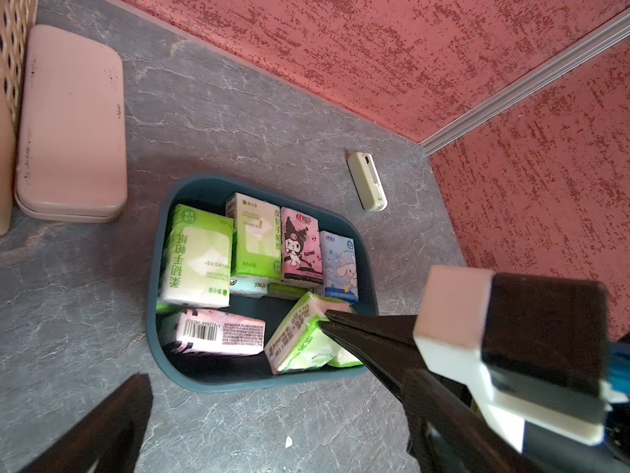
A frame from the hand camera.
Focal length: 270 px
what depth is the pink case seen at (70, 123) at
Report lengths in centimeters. 21.6 cm
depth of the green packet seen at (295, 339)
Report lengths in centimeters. 20.7 cm
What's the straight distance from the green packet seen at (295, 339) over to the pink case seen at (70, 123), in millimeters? 243 mm
